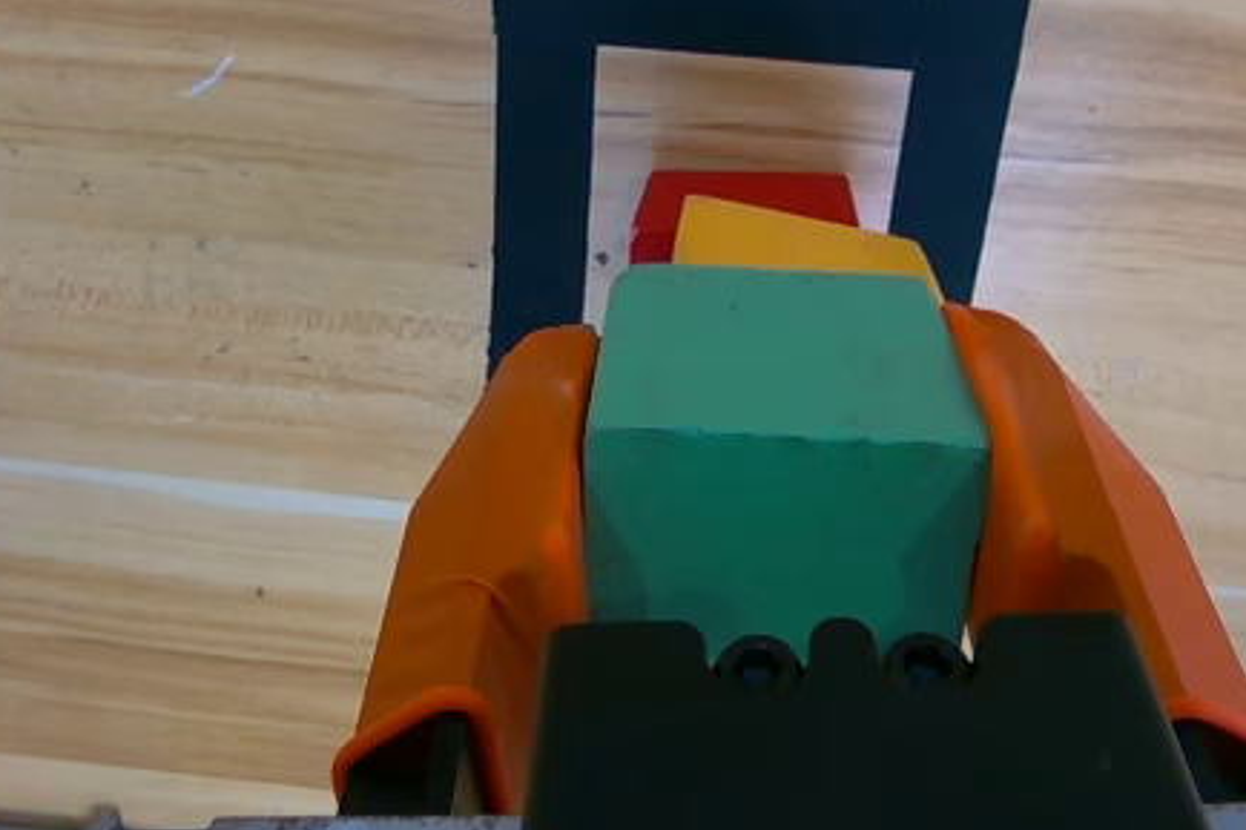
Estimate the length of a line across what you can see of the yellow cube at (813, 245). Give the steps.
True span ≈ 3.9 cm
Edges: (679, 228), (926, 260)
Span in pixels = √((926 - 679)² + (260 - 228)²) = 249 px
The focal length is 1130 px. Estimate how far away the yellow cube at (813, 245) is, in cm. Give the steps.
Depth = focal length · true span / span in pixels = 1130 · 3.9 / 249 = 17.7 cm
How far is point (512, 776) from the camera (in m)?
0.091
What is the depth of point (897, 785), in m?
0.069
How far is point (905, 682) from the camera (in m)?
0.078
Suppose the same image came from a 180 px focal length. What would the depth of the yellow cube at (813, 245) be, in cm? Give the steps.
Depth = focal length · true span / span in pixels = 180 · 3.9 / 249 = 2.8 cm
